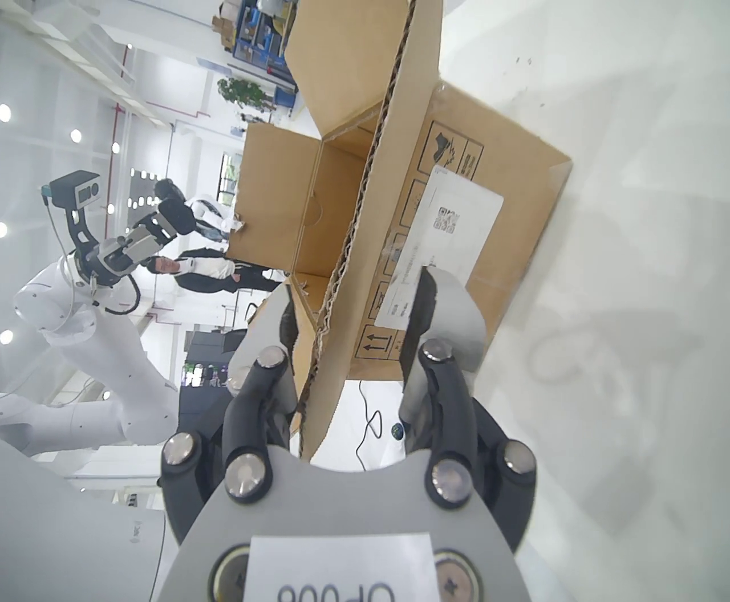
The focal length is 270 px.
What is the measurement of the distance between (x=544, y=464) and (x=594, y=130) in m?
0.223

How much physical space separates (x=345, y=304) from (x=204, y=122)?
691.7cm

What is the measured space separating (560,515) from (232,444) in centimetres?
20.1

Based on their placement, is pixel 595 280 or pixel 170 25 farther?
pixel 170 25

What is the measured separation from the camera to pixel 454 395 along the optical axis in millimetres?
74

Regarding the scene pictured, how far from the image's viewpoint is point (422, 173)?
5.73 inches

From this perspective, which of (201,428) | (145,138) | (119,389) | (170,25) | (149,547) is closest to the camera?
(201,428)

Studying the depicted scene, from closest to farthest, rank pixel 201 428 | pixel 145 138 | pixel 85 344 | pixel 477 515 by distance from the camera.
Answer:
1. pixel 477 515
2. pixel 201 428
3. pixel 85 344
4. pixel 145 138

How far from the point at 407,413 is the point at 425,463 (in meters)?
0.023

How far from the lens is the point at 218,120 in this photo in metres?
5.360

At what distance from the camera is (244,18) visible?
366.2 cm

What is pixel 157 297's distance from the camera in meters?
5.096

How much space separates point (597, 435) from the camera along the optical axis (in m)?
0.142

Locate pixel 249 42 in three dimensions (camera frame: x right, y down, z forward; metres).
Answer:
(-1.515, -3.665, 3.796)

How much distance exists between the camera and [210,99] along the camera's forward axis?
16.816ft

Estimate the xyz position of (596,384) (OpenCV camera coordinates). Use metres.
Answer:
(0.142, 0.054, 0.149)

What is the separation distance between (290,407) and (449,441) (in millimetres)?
50

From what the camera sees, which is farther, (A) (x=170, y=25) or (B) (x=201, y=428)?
(A) (x=170, y=25)

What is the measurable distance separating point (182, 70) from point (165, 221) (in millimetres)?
6645

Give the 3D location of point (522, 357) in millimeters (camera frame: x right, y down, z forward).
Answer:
(124, 48, 194)

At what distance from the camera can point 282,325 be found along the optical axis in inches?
4.04

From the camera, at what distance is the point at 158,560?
333 mm

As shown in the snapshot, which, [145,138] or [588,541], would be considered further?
[145,138]
